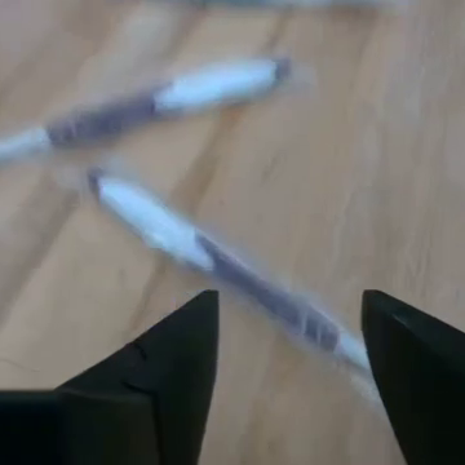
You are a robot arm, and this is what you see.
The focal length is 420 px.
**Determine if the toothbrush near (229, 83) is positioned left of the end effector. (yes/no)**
yes

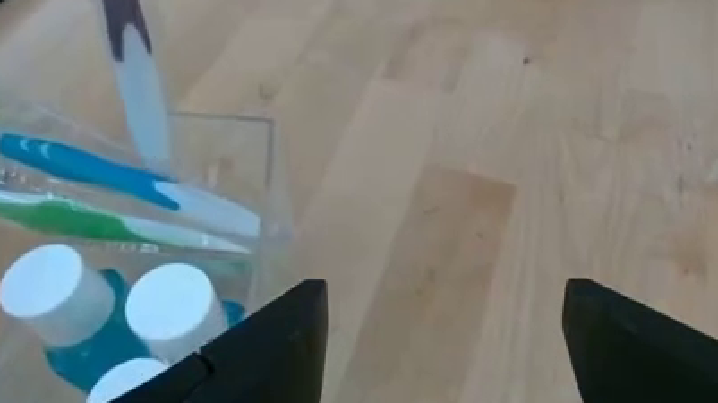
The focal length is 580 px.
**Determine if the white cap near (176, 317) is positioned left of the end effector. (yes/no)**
yes

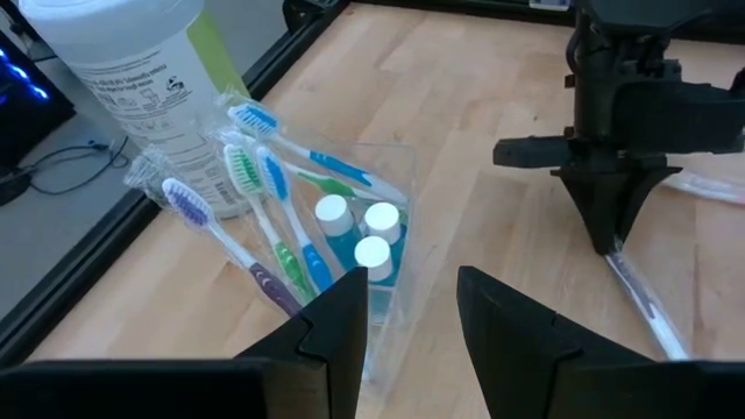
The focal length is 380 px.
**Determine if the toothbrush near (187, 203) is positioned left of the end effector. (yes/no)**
yes

